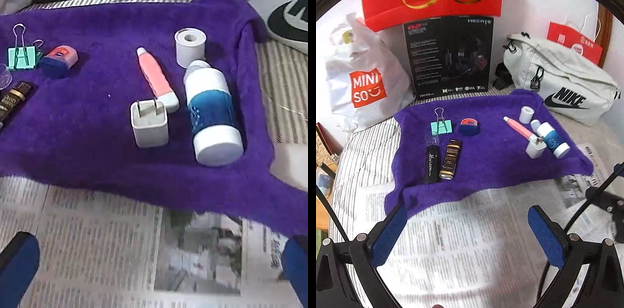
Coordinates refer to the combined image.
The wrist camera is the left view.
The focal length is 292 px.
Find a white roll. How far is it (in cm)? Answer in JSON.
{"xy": [190, 46], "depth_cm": 25.8}
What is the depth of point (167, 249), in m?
0.20
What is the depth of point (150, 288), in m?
0.19
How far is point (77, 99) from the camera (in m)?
0.27
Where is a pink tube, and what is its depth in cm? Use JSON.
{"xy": [155, 77], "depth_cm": 26.4}
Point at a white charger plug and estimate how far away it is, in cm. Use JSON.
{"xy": [150, 124], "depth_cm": 21.7}
